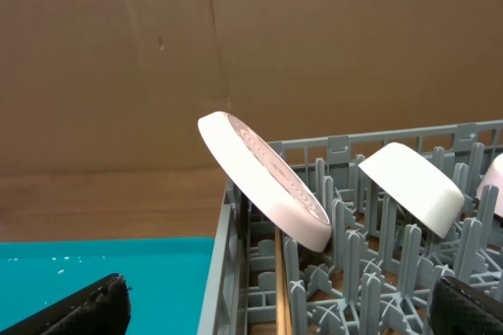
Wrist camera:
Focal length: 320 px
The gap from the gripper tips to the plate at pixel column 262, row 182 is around 15.7 centimetres.
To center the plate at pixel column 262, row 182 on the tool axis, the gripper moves 1.4 centimetres to the left and 3.7 centimetres down.
